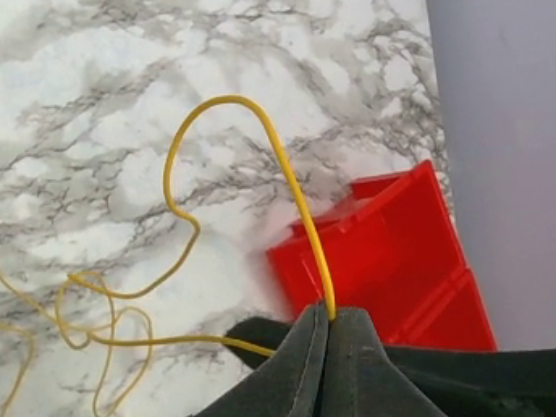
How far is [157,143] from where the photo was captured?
0.509 metres

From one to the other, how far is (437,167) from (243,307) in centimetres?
32.6

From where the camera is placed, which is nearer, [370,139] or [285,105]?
[285,105]

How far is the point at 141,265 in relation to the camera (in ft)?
1.606

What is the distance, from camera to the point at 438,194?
60.0cm

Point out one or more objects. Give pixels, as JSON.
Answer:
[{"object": "cable", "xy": [233, 99]}]

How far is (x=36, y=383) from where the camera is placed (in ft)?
1.421

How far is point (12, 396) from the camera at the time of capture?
1.383 feet

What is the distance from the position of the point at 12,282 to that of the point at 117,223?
82mm

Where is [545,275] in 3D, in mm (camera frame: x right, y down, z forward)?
(317, 79, 713)

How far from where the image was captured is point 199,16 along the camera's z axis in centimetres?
54.6

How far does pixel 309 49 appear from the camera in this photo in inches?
24.55

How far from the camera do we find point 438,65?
2.596 feet

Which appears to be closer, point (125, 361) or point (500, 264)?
point (125, 361)

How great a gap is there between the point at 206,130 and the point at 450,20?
39.9cm

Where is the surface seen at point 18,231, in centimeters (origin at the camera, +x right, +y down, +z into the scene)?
(-16.7, 1.6, 43.8)

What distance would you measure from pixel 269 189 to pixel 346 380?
0.480m

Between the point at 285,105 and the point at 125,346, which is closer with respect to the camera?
the point at 125,346
